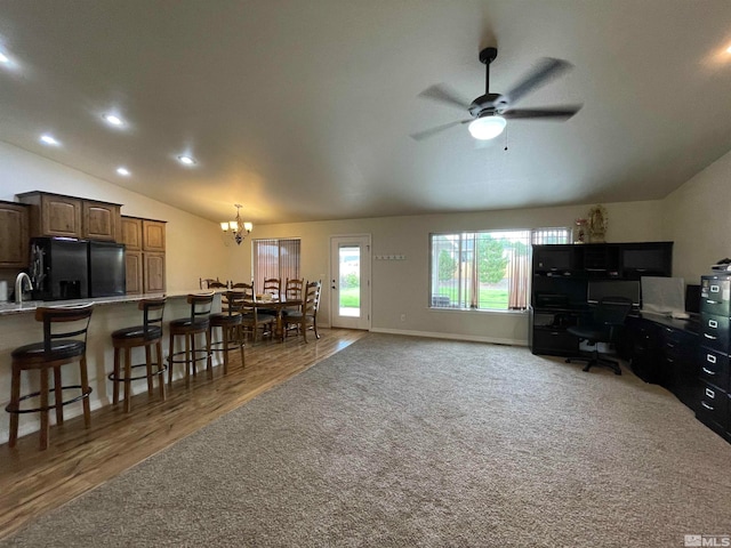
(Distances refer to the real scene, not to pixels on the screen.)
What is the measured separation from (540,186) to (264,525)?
15.9 feet

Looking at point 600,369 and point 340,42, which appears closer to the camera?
point 340,42

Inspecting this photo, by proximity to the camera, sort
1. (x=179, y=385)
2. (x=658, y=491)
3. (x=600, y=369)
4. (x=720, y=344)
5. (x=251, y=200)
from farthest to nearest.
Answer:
(x=251, y=200), (x=600, y=369), (x=179, y=385), (x=720, y=344), (x=658, y=491)

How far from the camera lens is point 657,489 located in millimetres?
1843

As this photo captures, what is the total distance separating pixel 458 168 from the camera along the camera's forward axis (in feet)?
13.1

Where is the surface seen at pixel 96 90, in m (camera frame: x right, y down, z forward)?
(-2.54, -1.73, 2.87)

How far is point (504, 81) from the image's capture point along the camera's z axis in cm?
246

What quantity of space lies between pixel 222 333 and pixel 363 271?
313cm

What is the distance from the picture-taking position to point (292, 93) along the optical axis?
2730mm

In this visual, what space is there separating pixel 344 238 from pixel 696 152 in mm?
5313

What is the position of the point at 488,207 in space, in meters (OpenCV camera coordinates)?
(2.16, -1.17, 5.32)

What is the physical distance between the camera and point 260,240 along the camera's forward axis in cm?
754

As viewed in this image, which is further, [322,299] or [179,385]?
[322,299]

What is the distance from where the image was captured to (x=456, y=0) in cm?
183

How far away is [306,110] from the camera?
296 centimetres

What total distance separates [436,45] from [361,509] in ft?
9.90

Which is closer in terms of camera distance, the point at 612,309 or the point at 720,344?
the point at 720,344

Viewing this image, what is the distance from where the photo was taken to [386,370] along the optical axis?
4004 mm

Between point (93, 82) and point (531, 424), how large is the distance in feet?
16.3

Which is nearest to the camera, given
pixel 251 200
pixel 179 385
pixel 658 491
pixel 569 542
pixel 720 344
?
pixel 569 542

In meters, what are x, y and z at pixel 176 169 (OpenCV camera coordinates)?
(-2.86, -1.58, 4.58)

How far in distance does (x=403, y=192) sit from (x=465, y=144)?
1545mm

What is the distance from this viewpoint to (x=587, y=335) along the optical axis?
13.4ft
